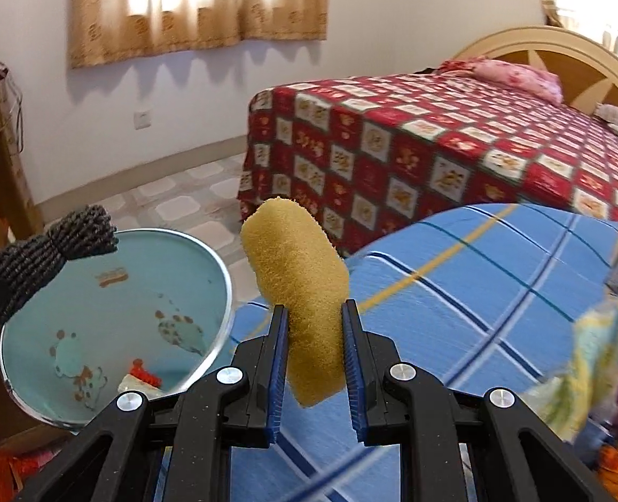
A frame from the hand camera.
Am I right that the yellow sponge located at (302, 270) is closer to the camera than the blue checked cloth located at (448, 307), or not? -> Yes.
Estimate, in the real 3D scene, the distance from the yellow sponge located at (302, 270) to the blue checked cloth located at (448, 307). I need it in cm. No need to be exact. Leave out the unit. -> 15
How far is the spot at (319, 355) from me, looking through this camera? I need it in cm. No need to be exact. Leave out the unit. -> 11
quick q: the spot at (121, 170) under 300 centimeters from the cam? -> Yes.
